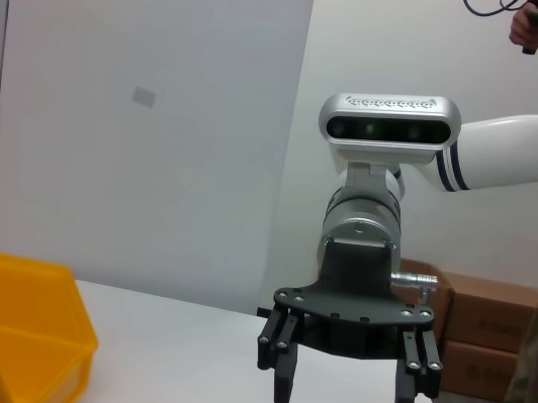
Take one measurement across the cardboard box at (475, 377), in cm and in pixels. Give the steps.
Actual size ≈ 20.5 cm
Opposite edges: (472, 395), (482, 347)
Apparent size = √((482 − 472)² + (395 − 347)²) = 49 px
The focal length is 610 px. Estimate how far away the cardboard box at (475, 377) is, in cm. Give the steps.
Distance from the camera = focal length × actual size ÷ apparent size = 610 × 20.5 ÷ 49 = 255.2 cm
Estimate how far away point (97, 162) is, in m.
0.850
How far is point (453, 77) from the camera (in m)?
2.554
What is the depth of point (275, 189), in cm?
83.0
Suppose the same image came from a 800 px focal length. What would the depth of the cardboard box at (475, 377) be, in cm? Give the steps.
Distance from the camera = focal length × actual size ÷ apparent size = 800 × 20.5 ÷ 49 = 334.7 cm
